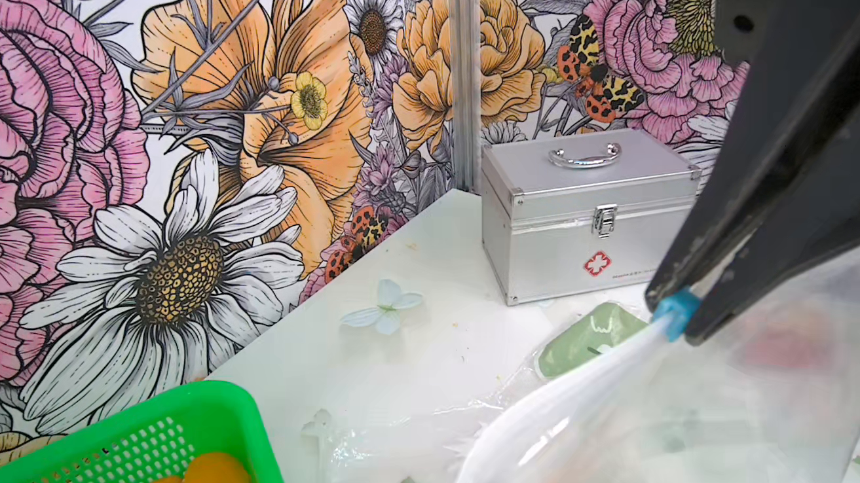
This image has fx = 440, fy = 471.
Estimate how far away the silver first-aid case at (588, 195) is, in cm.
59.6
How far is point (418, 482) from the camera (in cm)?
43.7
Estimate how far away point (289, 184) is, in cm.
57.8
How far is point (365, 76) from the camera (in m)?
0.64
